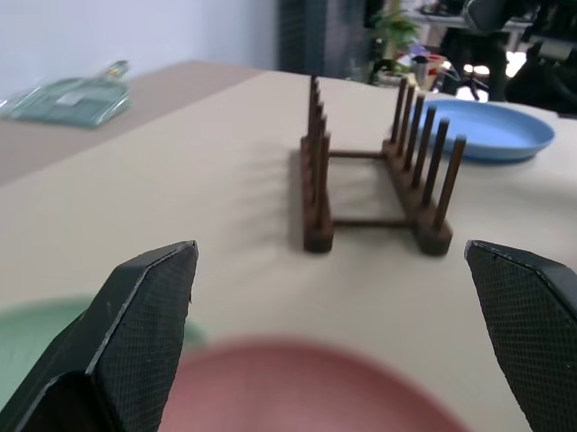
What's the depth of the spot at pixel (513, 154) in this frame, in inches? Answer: 18.1
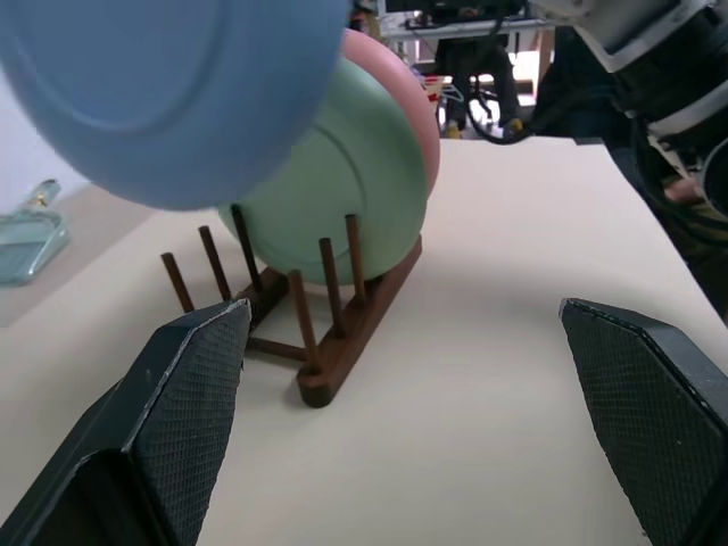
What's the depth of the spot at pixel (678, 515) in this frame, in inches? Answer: 2.6
